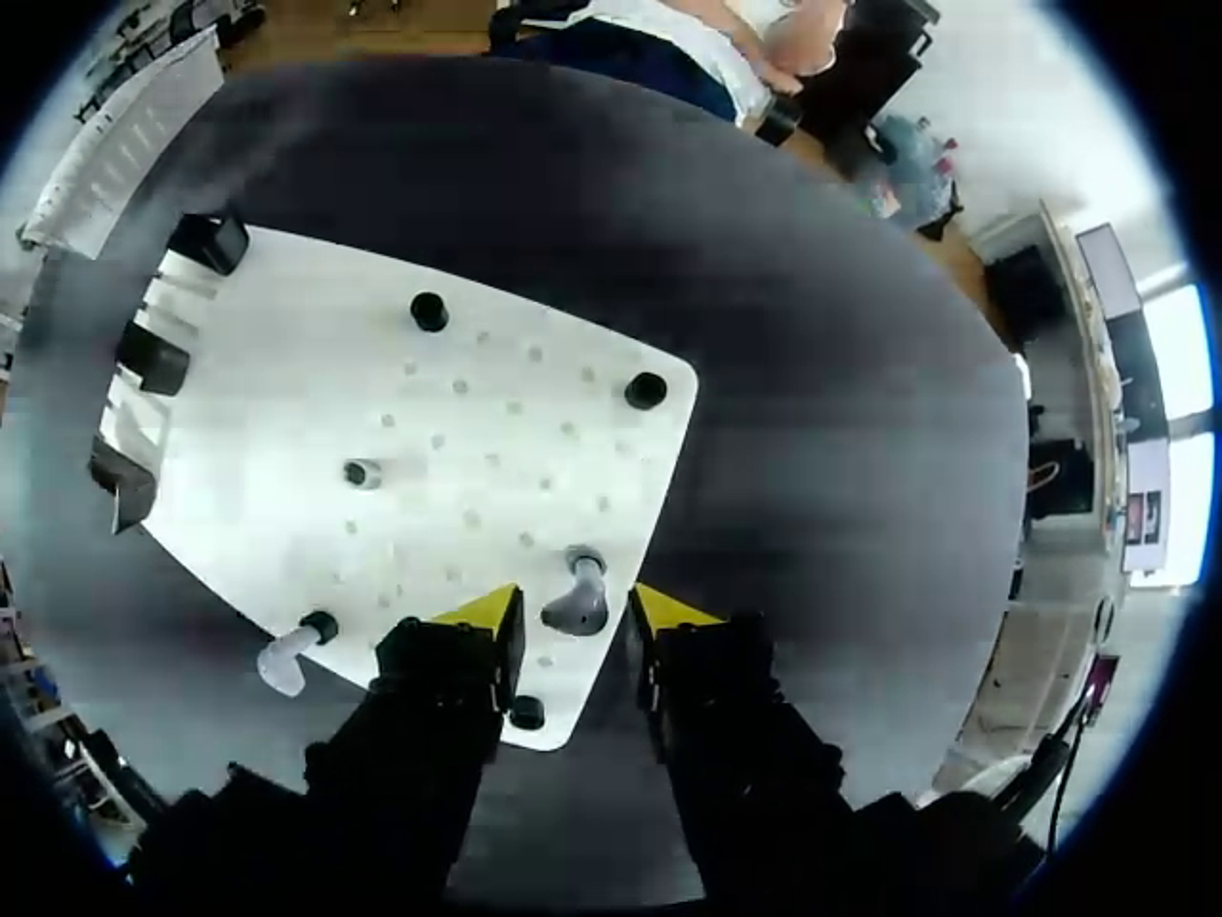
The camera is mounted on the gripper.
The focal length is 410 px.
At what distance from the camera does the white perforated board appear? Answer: Approx. 126 millimeters
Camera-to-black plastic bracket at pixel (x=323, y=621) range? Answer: Approx. 109 millimeters
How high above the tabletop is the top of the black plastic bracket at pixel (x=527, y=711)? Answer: Approx. 18 millimeters
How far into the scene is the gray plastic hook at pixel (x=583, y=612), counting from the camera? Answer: Approx. 98 millimeters
